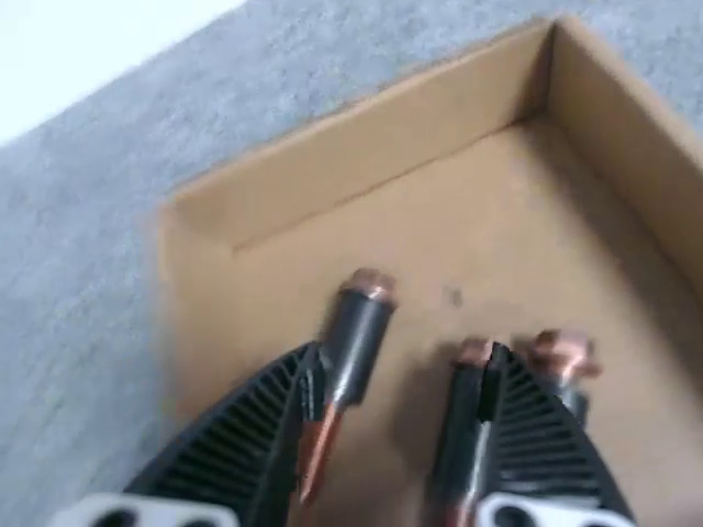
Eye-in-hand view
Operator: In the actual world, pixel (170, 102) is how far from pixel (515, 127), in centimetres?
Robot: 18.5 centimeters
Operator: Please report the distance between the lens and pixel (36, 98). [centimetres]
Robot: 28.2 centimeters
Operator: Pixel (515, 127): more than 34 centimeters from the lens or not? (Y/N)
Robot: N
